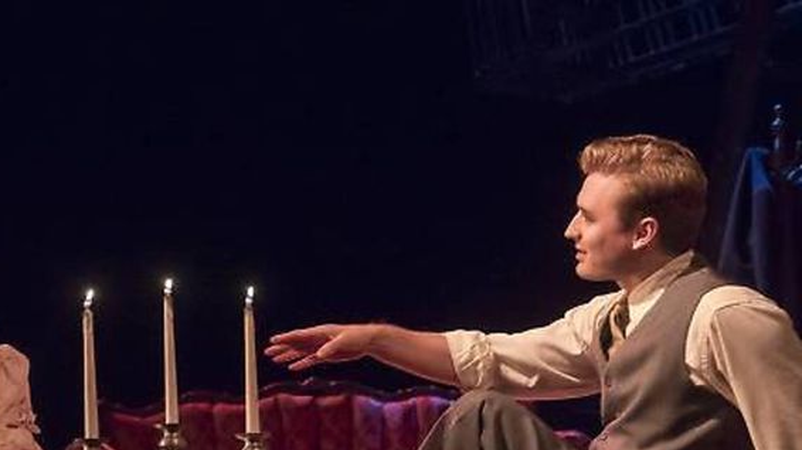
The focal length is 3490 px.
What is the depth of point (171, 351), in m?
5.379
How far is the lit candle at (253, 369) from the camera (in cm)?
543.0
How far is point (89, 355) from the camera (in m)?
5.430
